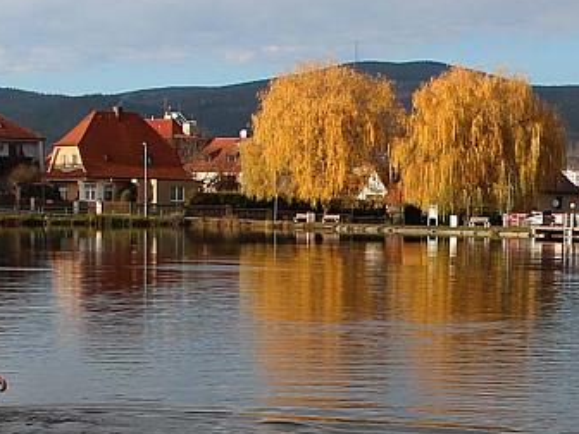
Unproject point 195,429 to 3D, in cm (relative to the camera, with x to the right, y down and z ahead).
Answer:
(-109, 247, 1632)

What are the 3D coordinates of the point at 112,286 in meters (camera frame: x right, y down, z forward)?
(-5.00, 2.02, 40.62)

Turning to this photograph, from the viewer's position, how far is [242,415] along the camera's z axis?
17.2m

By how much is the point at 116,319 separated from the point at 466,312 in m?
8.39

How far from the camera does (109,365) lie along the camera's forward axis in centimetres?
2203

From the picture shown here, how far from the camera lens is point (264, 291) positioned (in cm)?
3881

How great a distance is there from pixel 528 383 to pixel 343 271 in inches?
1151

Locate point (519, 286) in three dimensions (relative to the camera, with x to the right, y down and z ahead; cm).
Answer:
(718, 216, 4333)

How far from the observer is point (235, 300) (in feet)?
117

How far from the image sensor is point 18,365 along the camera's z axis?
2205 cm

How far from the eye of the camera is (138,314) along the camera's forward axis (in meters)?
31.4

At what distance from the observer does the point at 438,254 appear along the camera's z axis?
6534 centimetres

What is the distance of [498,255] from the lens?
65.0 metres

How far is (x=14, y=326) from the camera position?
93.1 ft

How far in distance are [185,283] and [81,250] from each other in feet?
73.3
